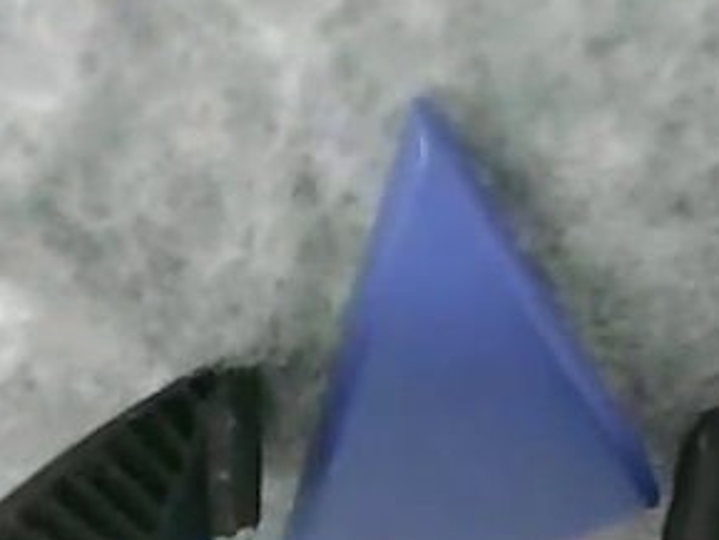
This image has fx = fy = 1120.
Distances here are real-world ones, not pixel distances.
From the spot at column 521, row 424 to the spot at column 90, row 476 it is 1.7 inches.
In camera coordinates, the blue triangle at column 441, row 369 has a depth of 4.4 inches.
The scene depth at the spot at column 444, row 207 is 4.0 inches.
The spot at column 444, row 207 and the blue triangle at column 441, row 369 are 0.7 inches apart.
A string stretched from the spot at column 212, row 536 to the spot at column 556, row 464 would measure 1.5 inches.
